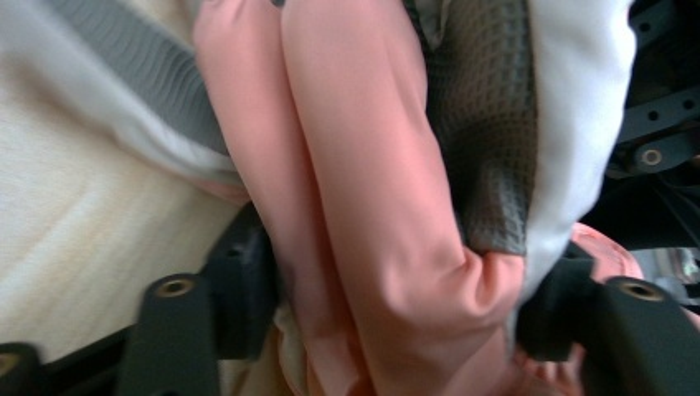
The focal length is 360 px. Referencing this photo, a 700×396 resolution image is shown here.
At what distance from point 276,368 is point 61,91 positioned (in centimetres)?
8.4

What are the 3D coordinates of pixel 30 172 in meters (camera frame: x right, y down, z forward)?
(-0.071, -0.006, 0.079)

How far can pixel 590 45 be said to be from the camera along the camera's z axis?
0.176ft

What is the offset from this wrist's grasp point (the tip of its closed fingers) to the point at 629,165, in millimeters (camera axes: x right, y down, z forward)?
(81, -18, 1)

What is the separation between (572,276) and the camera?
0.227ft

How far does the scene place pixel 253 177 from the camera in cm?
7.0

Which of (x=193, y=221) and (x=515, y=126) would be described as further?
(x=193, y=221)

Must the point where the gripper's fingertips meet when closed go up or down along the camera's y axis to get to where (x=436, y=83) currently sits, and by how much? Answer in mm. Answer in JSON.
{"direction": "up", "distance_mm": 31}

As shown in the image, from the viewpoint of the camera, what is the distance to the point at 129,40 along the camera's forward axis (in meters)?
0.082

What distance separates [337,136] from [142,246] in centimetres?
6.0

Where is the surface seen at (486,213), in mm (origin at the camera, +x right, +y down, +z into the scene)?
(25, 3, 67)

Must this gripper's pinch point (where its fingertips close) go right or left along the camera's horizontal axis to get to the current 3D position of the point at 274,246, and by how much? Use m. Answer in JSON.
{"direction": "left", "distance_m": 0.025}

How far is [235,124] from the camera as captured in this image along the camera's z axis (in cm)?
6.8

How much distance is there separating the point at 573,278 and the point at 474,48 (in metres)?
0.048

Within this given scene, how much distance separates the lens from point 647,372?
49 mm

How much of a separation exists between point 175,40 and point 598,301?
0.110 meters

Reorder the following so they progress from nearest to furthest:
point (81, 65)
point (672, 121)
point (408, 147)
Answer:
1. point (408, 147)
2. point (81, 65)
3. point (672, 121)

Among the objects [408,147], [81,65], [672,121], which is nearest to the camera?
[408,147]

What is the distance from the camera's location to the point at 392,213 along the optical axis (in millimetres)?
61

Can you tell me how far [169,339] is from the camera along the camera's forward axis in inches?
2.08

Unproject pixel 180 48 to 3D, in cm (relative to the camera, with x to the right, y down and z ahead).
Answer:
(-4.2, -3.7, 8.9)

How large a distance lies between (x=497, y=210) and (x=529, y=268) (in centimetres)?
1.3

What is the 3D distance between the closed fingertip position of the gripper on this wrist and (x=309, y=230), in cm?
4.5

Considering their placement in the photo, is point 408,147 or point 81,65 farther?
point 81,65

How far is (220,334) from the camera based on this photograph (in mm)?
69

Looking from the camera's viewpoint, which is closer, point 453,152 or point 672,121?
point 453,152

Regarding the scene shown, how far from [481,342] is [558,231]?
0.025 metres
